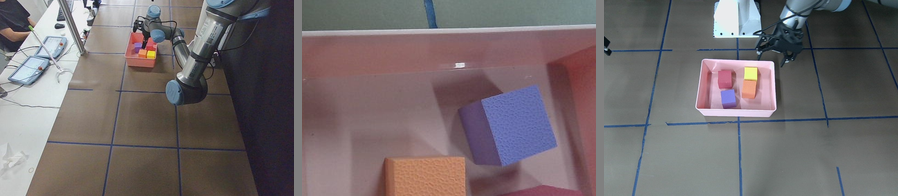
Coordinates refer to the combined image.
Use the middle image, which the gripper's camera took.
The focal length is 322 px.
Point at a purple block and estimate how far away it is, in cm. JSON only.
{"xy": [509, 125], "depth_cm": 28.8}
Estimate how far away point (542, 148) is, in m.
0.290
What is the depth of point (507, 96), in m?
0.294
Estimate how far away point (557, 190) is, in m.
0.312
